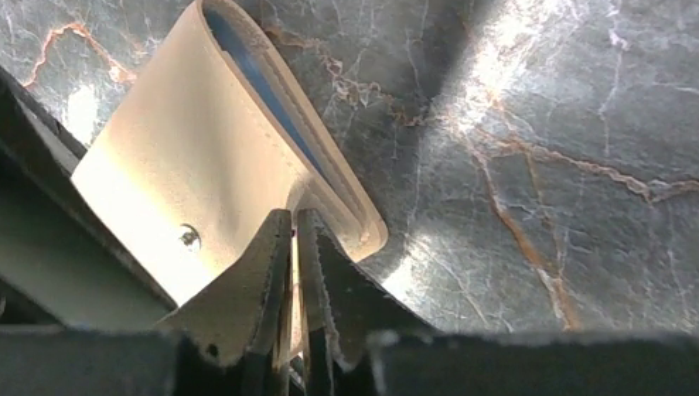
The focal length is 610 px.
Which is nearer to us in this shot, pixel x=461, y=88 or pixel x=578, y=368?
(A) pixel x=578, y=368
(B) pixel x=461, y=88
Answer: A
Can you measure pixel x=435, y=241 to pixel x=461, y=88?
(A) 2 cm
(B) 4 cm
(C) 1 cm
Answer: B
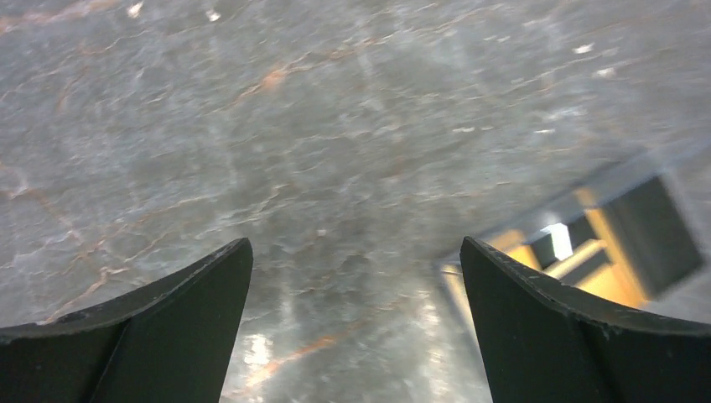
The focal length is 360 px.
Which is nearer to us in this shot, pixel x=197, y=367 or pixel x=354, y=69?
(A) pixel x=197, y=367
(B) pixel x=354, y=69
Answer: A
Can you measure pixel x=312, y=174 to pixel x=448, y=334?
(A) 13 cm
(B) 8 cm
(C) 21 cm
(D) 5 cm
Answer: A
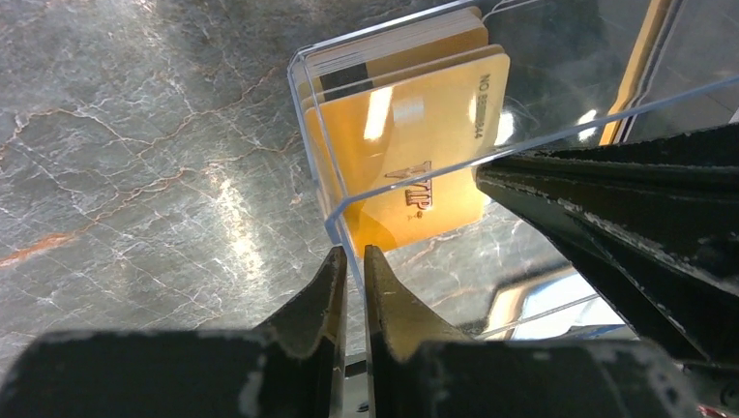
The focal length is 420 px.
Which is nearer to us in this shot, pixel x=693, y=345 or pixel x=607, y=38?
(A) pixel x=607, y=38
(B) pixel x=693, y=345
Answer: B
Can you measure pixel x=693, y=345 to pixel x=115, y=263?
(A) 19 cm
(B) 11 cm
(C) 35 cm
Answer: A
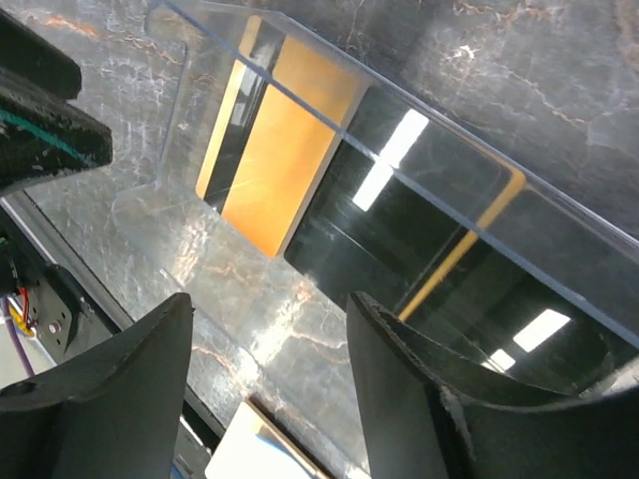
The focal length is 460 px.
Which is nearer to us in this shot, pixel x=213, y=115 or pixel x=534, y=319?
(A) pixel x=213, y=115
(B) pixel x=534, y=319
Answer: B
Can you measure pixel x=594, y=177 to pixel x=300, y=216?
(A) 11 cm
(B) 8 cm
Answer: A
